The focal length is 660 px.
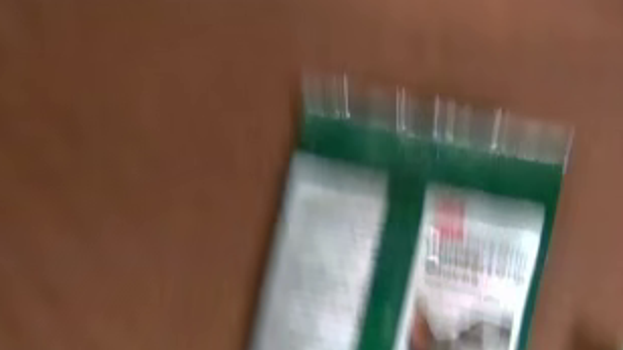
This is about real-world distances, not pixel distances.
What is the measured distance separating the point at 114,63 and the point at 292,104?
10.2cm

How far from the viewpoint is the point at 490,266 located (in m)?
0.333

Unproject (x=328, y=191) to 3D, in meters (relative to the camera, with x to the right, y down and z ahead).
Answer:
(0.009, 0.009, 0.351)

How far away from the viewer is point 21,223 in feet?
1.118

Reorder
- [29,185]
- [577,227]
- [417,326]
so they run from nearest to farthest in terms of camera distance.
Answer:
1. [417,326]
2. [29,185]
3. [577,227]

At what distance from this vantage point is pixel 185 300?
1.125 feet

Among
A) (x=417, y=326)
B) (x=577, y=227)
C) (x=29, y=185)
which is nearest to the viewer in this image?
(x=417, y=326)

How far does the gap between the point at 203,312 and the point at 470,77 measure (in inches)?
8.00

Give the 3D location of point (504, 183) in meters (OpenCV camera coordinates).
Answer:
(0.102, 0.005, 0.350)

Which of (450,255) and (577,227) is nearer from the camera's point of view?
(450,255)

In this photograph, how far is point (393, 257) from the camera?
0.337 meters

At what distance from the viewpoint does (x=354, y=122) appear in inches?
14.60

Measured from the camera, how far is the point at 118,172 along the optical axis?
0.353 meters

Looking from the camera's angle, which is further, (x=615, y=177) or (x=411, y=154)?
(x=615, y=177)

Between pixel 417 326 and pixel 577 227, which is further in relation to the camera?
pixel 577 227

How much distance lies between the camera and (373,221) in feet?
1.127

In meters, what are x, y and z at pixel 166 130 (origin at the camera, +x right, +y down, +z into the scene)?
(-0.080, -0.024, 0.361)

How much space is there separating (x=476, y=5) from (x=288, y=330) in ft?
0.730

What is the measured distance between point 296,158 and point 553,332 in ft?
0.563

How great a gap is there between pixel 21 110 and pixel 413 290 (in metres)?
0.230

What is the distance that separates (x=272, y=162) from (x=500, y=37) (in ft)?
0.516

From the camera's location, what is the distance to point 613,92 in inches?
15.71

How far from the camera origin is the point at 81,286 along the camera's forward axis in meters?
0.338
